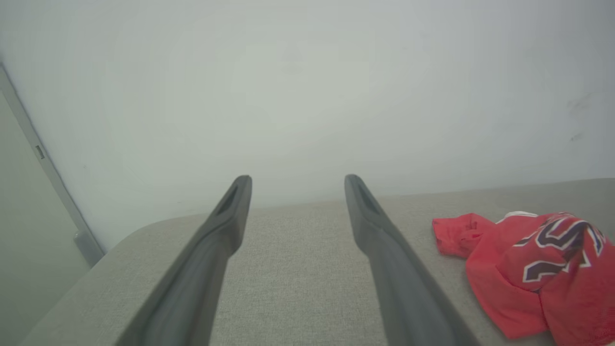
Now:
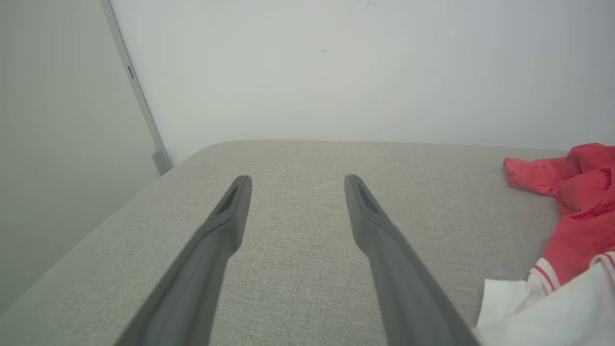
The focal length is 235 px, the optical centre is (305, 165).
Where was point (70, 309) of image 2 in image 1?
out of view
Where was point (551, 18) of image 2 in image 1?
[453, 70]
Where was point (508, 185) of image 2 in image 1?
[439, 253]
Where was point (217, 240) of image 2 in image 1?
on the gripper
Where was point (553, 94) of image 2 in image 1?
[468, 134]
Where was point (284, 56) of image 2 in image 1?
[214, 123]
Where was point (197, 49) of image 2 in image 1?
[117, 122]
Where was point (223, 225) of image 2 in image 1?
on the gripper
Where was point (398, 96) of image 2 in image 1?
[332, 150]
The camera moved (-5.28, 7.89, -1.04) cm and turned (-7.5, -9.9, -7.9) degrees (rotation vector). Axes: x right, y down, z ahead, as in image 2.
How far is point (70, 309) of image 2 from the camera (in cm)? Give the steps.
In image 1: out of view, so can't triangulate
Depth ~ 21.9 cm
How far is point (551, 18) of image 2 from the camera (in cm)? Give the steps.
In image 1: (453, 70)
Lens distortion: too large to triangulate
Depth ~ 44.9 cm
